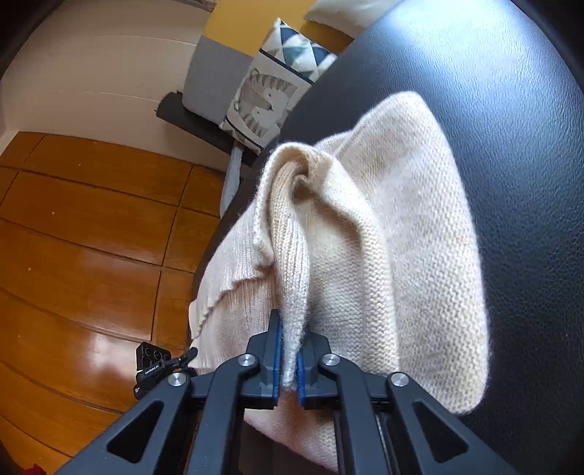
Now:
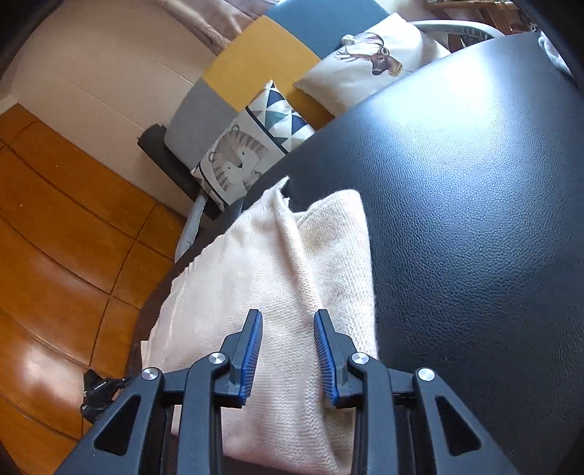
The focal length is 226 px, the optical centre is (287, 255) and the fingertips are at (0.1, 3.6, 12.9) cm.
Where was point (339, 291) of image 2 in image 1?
[427, 229]
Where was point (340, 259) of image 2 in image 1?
[420, 181]
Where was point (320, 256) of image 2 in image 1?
[388, 181]
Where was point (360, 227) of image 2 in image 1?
[437, 136]
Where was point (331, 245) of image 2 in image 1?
[402, 164]
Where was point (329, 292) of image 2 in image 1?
[409, 230]
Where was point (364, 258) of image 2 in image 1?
[455, 179]
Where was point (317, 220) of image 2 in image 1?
[375, 133]
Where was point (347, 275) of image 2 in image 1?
[436, 204]
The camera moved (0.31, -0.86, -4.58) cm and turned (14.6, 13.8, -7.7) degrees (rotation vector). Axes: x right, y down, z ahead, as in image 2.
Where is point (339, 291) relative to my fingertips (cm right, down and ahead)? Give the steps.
Match in image 1: (427, 229)
Lens distortion: too large to triangulate
Depth by eye ≈ 13.2 cm
Right of the camera = (x - centre x) × depth / focal length = (339 - 287) × 13.2 / 226 = 3.0 cm
Down from the camera = (y - centre y) × depth / focal length = (291 - 255) × 13.2 / 226 = 2.1 cm
From the fingertips = (right, down, depth) - fingertips = (3.0, 2.1, 13.2) - (0.1, 3.6, 12.9) = (2.9, -1.5, 0.3) cm
Between the fingers? maybe
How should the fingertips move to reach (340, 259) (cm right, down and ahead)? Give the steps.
Match in image 1: (420, 181)
Lens distortion: too large to triangulate
Depth by eye ≈ 14.5 cm
Right of the camera = (x - centre x) × depth / focal length = (340 - 287) × 14.5 / 226 = 3.4 cm
Down from the camera = (y - centre y) × depth / focal length = (259 - 255) × 14.5 / 226 = 0.3 cm
From the fingertips = (right, down, depth) - fingertips = (3.4, 0.3, 14.5) - (0.1, 3.6, 12.9) = (3.3, -3.3, 1.6) cm
Between the fingers? no
